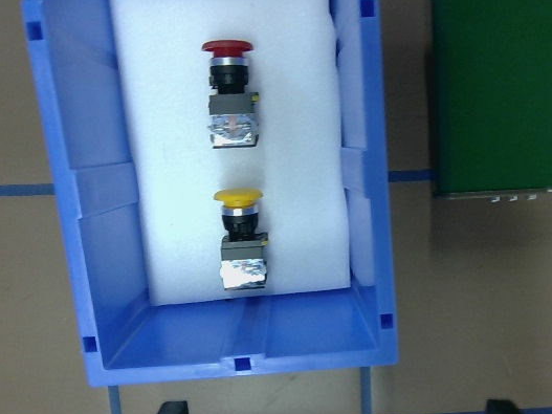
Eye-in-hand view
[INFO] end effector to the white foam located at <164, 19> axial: 0.237 meters.
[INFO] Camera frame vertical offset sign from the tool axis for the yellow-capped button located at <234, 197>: Up.
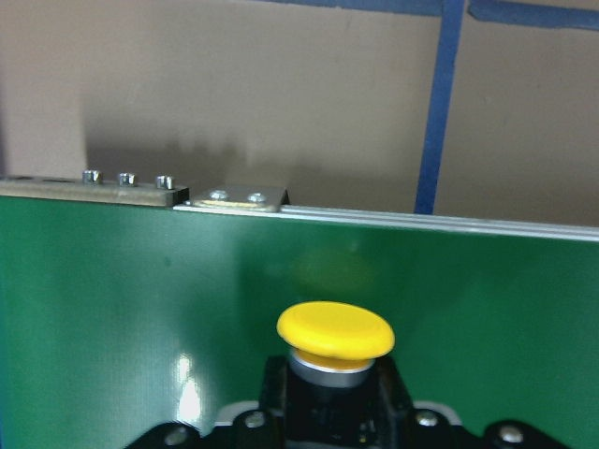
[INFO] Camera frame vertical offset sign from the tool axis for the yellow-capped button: Up.
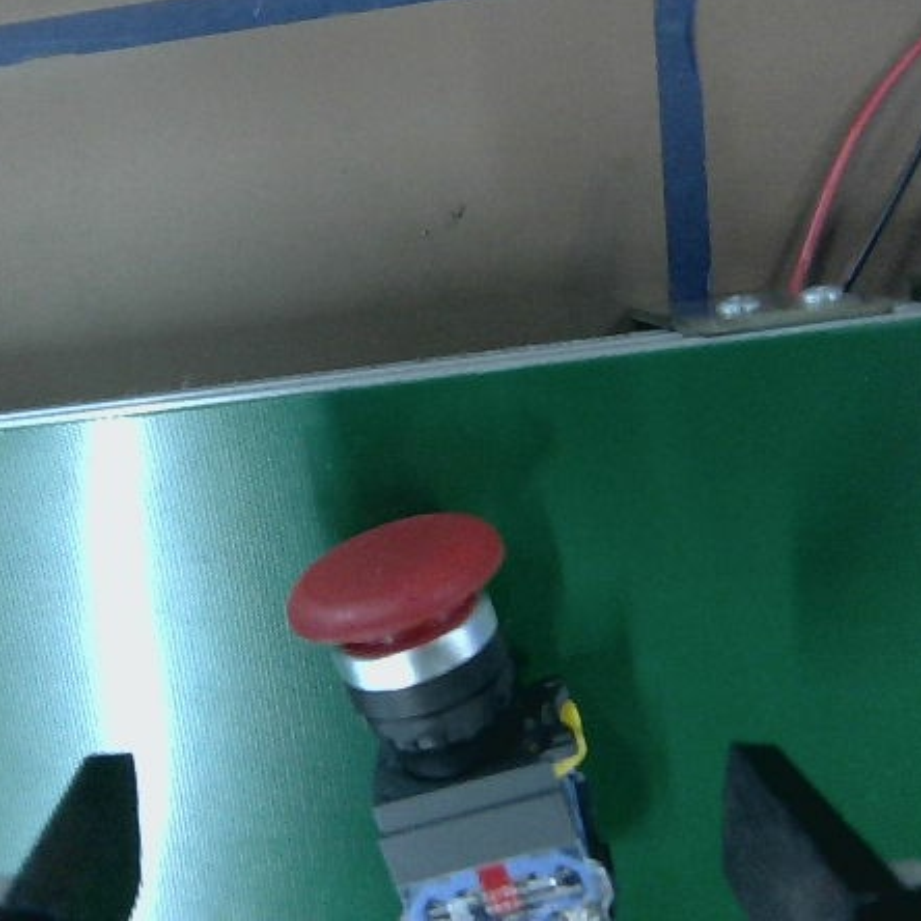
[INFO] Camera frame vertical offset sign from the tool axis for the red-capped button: Up.
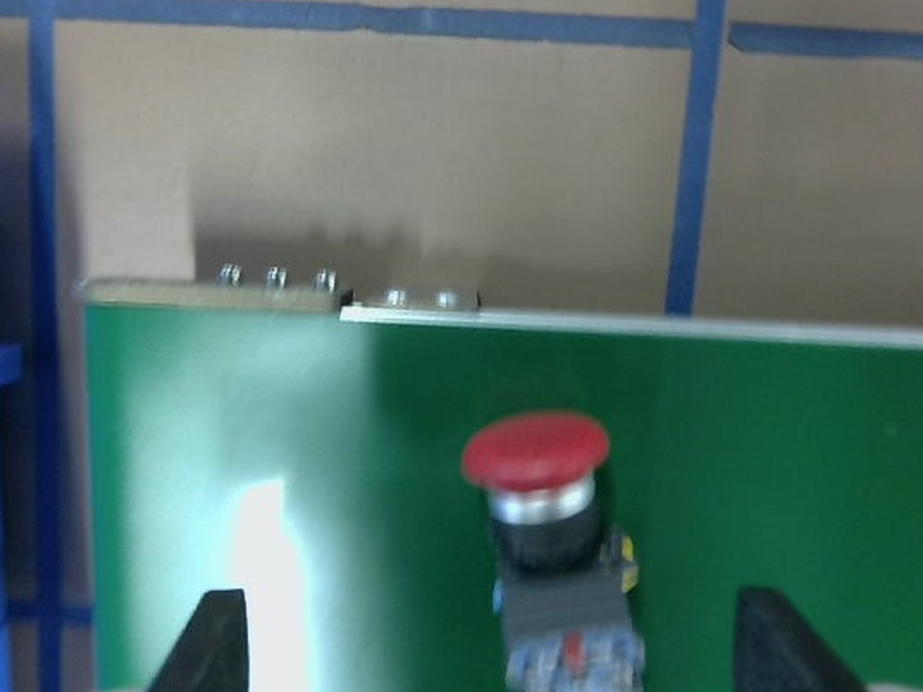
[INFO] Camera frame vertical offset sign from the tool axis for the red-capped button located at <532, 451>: Up.
